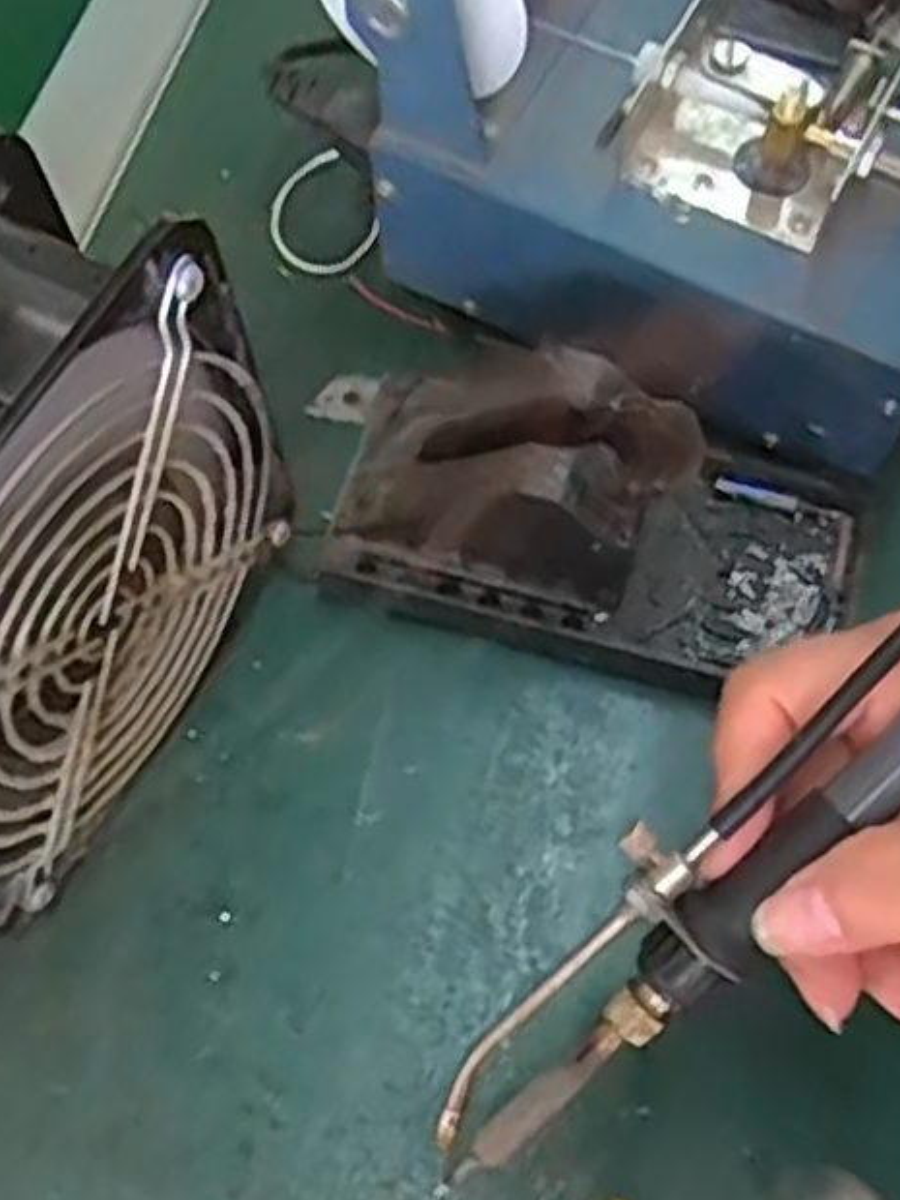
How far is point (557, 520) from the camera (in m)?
0.338
